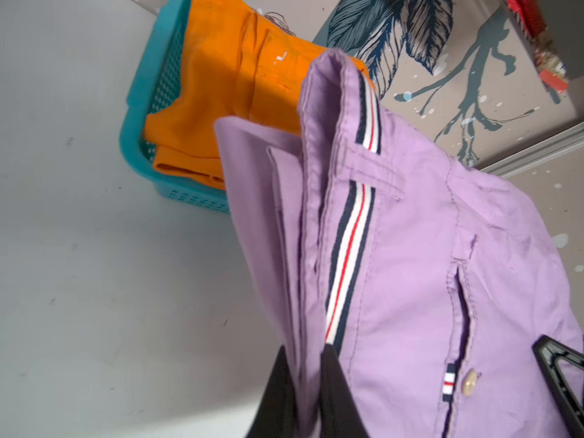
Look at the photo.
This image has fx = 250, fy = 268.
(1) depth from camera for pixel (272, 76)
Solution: 331 mm
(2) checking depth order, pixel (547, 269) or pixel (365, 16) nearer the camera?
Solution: Pixel (547, 269)
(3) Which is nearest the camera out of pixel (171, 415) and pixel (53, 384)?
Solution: Pixel (53, 384)
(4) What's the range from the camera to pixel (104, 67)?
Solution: 330 mm
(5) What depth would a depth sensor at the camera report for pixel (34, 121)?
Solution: 271 mm
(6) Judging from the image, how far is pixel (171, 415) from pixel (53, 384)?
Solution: 101 mm
